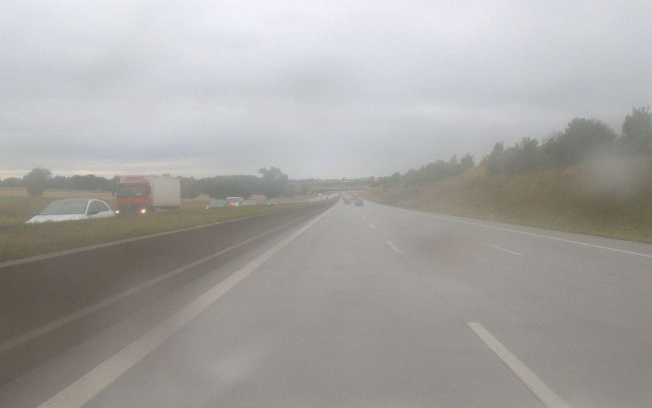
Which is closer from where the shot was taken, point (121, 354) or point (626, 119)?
point (121, 354)

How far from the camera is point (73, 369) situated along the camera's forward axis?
646 cm

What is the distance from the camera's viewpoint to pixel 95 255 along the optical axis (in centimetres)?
823

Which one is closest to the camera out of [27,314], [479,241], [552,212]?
[27,314]

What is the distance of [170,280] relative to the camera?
36.6ft

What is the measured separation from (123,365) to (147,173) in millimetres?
53105

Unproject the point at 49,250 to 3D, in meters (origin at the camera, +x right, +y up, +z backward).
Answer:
(-3.28, -0.52, -8.58)

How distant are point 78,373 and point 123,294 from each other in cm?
291

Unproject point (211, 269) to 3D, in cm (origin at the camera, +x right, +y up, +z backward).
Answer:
(-232, -127, -1454)

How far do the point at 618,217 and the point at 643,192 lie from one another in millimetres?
4117

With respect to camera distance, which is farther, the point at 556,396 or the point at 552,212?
the point at 552,212

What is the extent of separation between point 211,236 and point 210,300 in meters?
4.70

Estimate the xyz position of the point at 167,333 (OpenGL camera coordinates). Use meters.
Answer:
(-1.79, -1.40, -8.15)

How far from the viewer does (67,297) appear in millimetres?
7411

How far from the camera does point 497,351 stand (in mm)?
7060

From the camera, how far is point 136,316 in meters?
9.08

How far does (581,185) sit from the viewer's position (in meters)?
58.8

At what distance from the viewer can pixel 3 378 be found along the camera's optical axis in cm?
581

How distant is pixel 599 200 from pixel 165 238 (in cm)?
4231

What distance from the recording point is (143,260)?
33.7 ft

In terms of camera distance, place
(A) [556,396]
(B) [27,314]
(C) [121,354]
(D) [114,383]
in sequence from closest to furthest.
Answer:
(A) [556,396] < (D) [114,383] < (B) [27,314] < (C) [121,354]

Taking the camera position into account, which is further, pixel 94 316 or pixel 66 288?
pixel 94 316

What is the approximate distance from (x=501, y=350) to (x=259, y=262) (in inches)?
400
